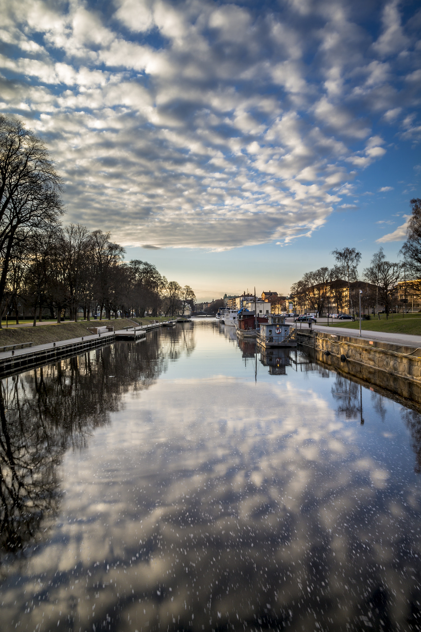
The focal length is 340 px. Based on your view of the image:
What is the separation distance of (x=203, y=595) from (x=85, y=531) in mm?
2354

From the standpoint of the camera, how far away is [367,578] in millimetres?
4707

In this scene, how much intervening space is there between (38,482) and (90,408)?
6136mm

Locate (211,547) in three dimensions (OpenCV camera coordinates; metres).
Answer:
(0.01, 3.58, 5.27)

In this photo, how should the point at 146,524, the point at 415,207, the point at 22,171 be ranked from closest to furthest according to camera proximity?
1. the point at 146,524
2. the point at 22,171
3. the point at 415,207

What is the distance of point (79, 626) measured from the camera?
13.1 ft

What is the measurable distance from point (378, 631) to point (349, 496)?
9.90ft

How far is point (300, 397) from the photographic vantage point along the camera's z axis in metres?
15.6

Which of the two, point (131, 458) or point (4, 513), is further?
point (131, 458)

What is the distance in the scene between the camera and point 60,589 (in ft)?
14.8

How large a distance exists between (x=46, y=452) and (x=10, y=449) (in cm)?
111

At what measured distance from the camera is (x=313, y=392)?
16.6 m

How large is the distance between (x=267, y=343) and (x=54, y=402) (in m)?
25.0

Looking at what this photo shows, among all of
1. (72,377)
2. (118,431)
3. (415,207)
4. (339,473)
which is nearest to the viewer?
(339,473)

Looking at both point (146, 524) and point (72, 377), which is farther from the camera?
point (72, 377)

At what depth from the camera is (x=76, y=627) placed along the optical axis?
399cm

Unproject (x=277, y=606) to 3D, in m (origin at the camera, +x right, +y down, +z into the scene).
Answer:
(0.83, 3.61, 4.24)

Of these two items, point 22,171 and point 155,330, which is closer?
point 22,171

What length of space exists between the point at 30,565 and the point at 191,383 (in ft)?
44.6

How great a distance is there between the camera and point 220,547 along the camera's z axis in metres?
5.27

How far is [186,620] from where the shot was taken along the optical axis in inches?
159

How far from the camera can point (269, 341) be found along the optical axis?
37.3m

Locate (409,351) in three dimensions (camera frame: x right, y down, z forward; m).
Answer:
(10.97, 1.98, 18.84)
